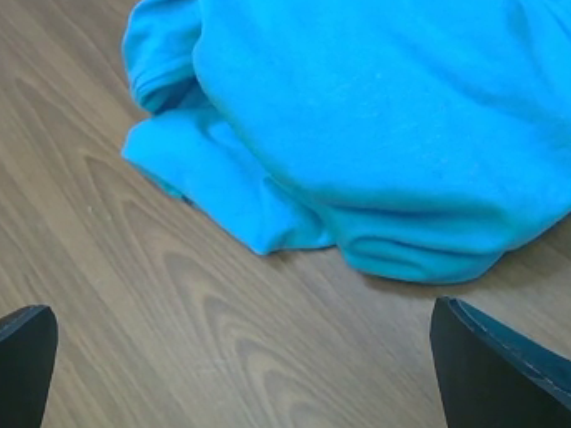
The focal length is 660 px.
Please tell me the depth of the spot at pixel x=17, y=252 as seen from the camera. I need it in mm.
388 millimetres
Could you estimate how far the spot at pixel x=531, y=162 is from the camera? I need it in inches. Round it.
9 inches
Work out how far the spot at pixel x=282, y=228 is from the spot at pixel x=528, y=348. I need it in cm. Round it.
20 centimetres
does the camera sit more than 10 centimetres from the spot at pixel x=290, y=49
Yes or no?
yes
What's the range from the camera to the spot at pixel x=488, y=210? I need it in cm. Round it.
24 centimetres
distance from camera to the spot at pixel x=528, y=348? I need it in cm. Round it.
11 centimetres
